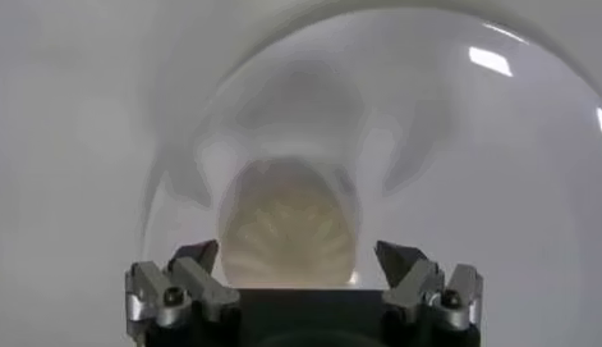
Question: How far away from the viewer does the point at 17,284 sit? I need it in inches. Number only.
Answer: 10.1

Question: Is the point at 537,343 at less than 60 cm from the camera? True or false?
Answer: True.

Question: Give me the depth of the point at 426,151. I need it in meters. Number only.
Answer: 0.267

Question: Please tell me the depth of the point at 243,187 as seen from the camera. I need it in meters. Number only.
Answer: 0.258

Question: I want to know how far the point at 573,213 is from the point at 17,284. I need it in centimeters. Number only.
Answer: 35.5

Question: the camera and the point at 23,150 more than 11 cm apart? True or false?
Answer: True.

